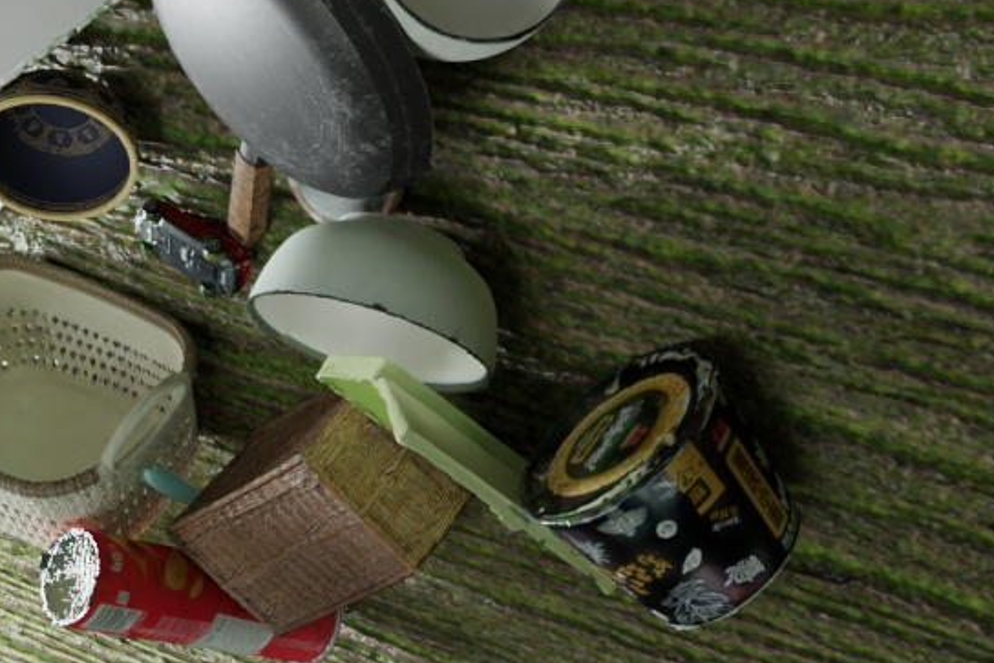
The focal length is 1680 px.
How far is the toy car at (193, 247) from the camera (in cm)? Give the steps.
Endpoints: (140, 207), (248, 282)
Real size ≈ 8.9 cm
Size in pixels = √((248 − 140)² + (282 − 207)²) = 131 px
Distance from the camera = focal length × real size ÷ size in pixels = 1680 × 8.9 ÷ 131 = 114.1 cm
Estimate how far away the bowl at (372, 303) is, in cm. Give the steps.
Endpoints: (255, 279), (498, 347)
Real size ≈ 15.1 cm
Size in pixels = √((498 − 255)² + (347 − 279)²) = 252 px
Distance from the camera = focal length × real size ÷ size in pixels = 1680 × 15.1 ÷ 252 = 100.7 cm
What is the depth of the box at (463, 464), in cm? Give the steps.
Endpoints: (323, 363), (624, 594)
Real size ≈ 23.0 cm
Size in pixels = √((624 − 323)² + (594 − 363)²) = 379 px
Distance from the camera = focal length × real size ÷ size in pixels = 1680 × 23.0 ÷ 379 = 102.0 cm
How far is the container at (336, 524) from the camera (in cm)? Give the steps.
Endpoints: (391, 433), (231, 598)
Real size ≈ 15.7 cm
Size in pixels = √((391 − 231)² + (598 − 433)²) = 230 px
Distance from the camera = focal length × real size ÷ size in pixels = 1680 × 15.7 ÷ 230 = 114.7 cm
